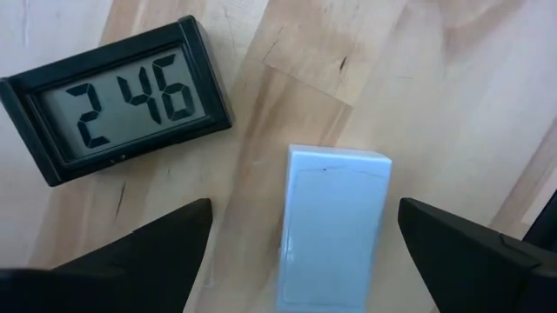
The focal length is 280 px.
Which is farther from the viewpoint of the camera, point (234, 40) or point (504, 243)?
point (234, 40)

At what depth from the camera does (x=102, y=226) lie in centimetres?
10.5

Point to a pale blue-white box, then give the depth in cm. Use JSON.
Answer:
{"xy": [332, 227], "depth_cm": 9.4}

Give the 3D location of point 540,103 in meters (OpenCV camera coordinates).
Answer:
(0.096, -0.021, 0.103)

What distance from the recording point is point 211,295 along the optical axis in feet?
0.38

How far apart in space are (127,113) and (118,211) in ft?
0.13

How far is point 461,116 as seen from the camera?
102 millimetres

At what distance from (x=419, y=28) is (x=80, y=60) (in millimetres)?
106

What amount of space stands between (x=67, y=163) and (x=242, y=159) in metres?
0.05

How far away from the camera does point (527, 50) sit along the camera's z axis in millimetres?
98

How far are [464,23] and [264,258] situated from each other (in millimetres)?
111

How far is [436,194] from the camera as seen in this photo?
4.31 inches

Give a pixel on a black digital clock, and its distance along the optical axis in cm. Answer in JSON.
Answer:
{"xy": [117, 98], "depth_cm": 8.3}

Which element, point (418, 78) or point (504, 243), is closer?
point (504, 243)

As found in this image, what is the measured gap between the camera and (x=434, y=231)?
0.278 feet

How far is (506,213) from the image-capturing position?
4.48 inches

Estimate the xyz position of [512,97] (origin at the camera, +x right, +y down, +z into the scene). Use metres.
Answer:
(0.085, -0.023, 0.102)

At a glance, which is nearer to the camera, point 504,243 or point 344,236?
point 504,243

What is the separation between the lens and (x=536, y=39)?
97 millimetres
